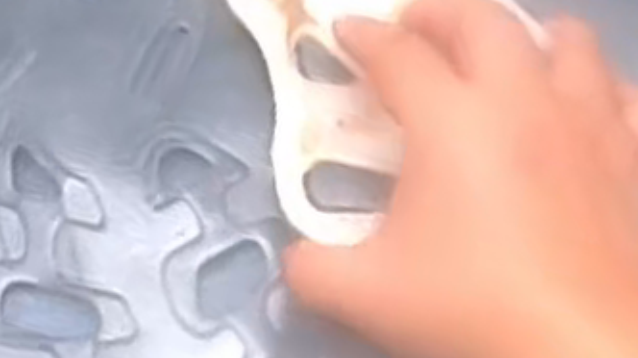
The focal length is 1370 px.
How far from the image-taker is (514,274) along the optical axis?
0.375 meters

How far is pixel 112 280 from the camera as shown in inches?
18.00

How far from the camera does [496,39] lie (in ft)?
1.368

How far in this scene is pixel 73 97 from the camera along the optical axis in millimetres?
482

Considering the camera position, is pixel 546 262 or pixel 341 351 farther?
pixel 341 351

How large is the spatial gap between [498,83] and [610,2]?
0.354ft

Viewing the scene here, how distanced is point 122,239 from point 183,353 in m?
0.045

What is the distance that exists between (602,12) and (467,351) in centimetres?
16.7

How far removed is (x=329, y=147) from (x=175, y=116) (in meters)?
0.061

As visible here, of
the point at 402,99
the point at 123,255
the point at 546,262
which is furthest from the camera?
the point at 123,255

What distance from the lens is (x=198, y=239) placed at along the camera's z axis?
460 mm

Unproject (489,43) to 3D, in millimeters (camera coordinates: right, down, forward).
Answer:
(52, -41, 416)

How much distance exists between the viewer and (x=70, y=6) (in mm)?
499

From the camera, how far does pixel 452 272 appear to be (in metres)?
0.384

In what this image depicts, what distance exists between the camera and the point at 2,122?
1.578ft

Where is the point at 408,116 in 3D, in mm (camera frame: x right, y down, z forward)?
(26, -18, 405)

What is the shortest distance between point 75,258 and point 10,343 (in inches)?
1.35

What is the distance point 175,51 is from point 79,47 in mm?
35

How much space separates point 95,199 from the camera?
467mm

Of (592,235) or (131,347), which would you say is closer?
(592,235)

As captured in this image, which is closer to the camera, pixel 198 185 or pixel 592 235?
pixel 592 235

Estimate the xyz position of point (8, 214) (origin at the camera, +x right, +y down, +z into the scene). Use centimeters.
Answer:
(-10.5, 1.2, 46.7)

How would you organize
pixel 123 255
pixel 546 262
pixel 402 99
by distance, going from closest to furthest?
pixel 546 262 → pixel 402 99 → pixel 123 255
